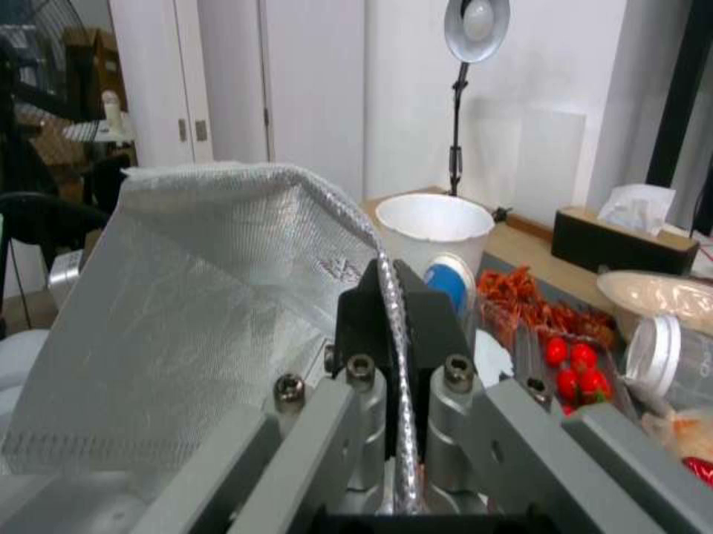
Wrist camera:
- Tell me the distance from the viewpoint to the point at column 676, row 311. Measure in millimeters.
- Approx. 548 millimeters.
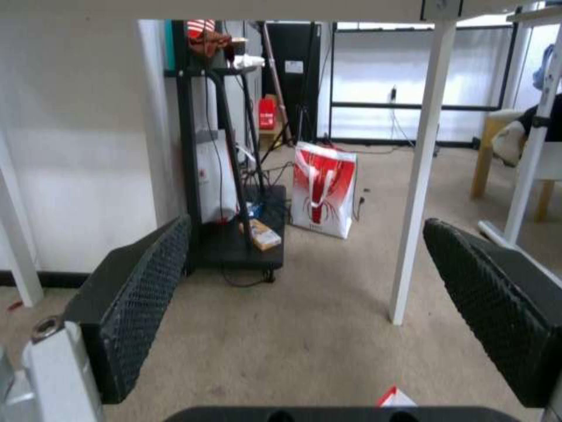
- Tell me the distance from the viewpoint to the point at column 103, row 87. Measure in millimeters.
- Approx. 830 millimeters.
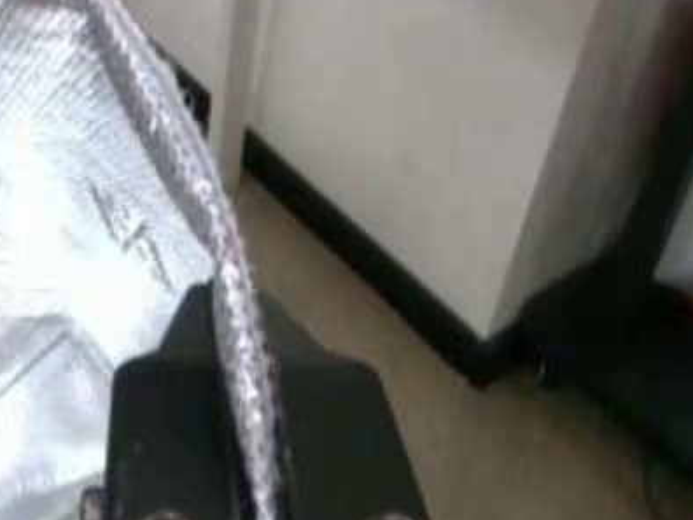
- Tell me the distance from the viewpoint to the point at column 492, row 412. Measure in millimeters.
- Approx. 1126 millimeters.
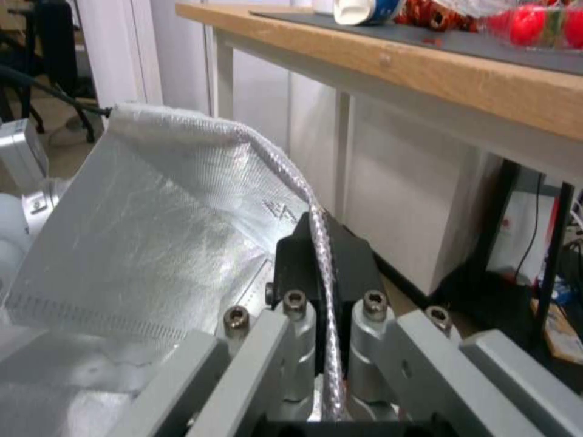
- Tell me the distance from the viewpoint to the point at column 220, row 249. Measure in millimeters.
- Approx. 199 millimeters.
